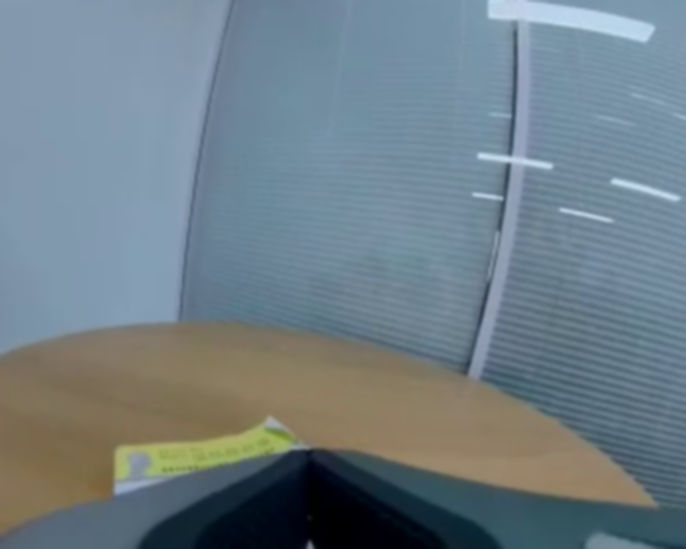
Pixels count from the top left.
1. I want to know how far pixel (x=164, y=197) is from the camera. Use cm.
116.8 cm.
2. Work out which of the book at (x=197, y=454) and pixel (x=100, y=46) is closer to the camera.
The book at (x=197, y=454).
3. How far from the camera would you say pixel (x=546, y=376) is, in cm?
72.4 cm.
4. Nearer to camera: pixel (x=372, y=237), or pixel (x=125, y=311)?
Pixel (x=372, y=237).
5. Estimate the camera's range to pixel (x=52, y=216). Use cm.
83.8 cm.
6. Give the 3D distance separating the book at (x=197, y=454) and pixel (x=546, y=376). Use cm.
82.0 cm.
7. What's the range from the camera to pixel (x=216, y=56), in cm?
109.8 cm.
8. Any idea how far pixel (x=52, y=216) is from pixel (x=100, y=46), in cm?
68.8 cm.
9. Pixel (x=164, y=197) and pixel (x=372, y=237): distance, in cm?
88.7 cm.
